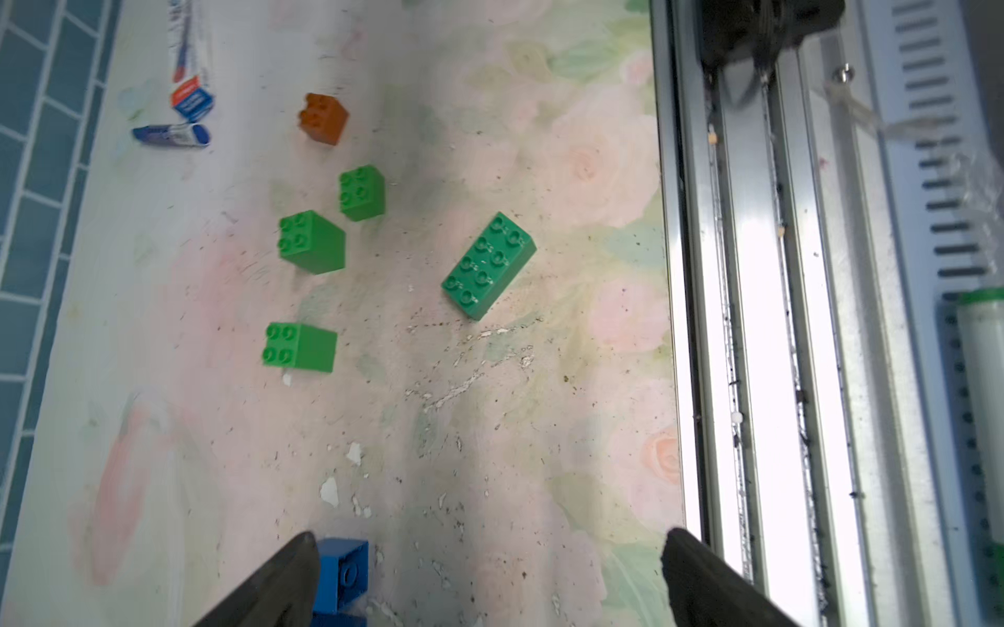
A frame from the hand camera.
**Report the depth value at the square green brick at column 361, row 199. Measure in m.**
0.281

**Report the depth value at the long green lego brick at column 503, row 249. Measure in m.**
0.233

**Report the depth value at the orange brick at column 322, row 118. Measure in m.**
0.304

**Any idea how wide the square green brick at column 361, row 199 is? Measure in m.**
0.035

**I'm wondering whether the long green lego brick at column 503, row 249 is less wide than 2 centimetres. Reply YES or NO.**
NO

